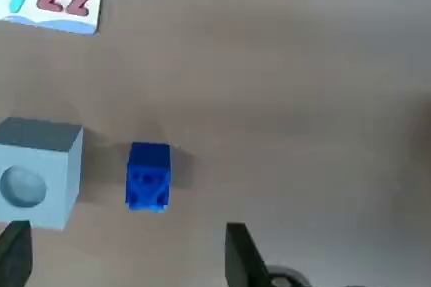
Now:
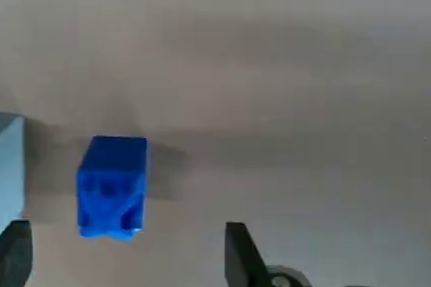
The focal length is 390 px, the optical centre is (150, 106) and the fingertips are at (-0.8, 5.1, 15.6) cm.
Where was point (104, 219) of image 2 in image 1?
[146, 198]
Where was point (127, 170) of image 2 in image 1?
[159, 167]
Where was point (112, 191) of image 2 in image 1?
[151, 179]
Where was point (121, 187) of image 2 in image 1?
[157, 177]
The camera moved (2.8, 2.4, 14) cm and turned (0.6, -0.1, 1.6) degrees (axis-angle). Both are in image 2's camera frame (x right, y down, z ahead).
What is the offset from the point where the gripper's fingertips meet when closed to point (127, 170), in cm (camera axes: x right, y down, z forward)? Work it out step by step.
Match in image 1: (159, 167)
Lens distortion: small
Without the rotation = (159, 167) rotated by (-0.6, 0.1, -1.6) degrees = (161, 171)
Shift in x = 161 − 127 = 34 px
Pixels from centre = 161 − 150 = 11 px
Depth = (focal length × move right − pixels from centre × move ahead) ÷ shift = (390 × 2.8 − 11 × 14) ÷ 34 = (1092 − 154) ÷ 34 = 938 ÷ 34 = 27.6 cm
Right of the camera = (x − centre x) × depth ÷ focal length = (127 − 150) × 27.6 ÷ 390 = -1.6 cm
Down from the camera = (y − centre y) × depth ÷ focal length = (170 − 106) × 27.6 ÷ 390 = 4.5 cm
From the fingertips = (right, down, depth) − fingertips = (-1.6, 4.5, 27.6) − (-0.8, 5.1, 15.6) = (-0.8, -0.6, 12.0) cm
Is that point where the fingertips would close? no
